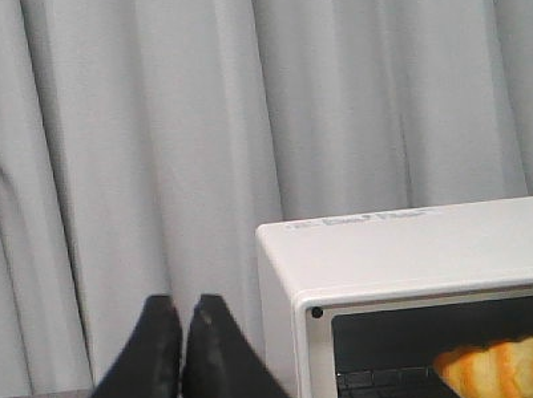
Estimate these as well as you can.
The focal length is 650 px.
In the wrist camera image, the vertical offset of the bread seen at <504, 378> from the gripper's pointing line is 220 mm down.
For the fingertips to be even with the bread seen at <504, 378>, the arm must advance 259 mm.
The fingertips would come level with the oven seen at <371, 292> after a forward move of 282 mm.
Measured sideways from the fingers, the position of the bread seen at <504, 378> is 217 mm to the right.
The lateral shift required before the jaws line up with the oven seen at <371, 292> is 130 mm to the right.
